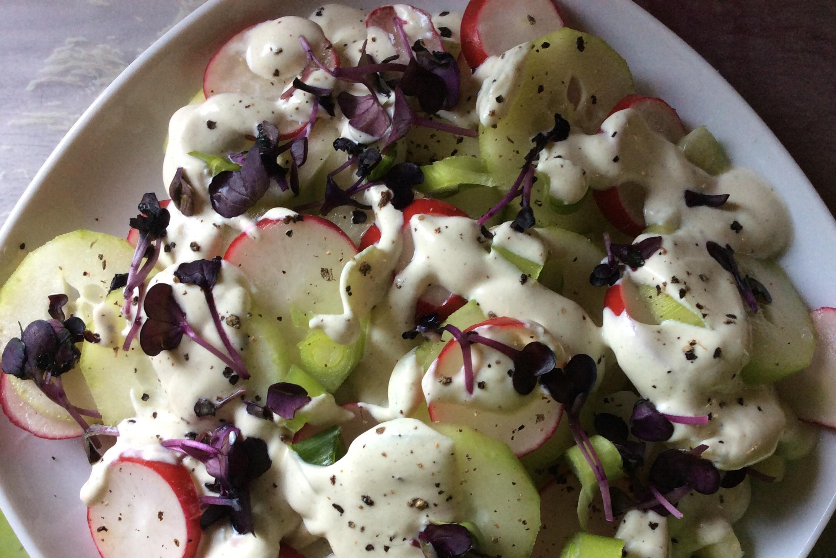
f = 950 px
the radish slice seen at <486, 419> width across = 33 millimeters
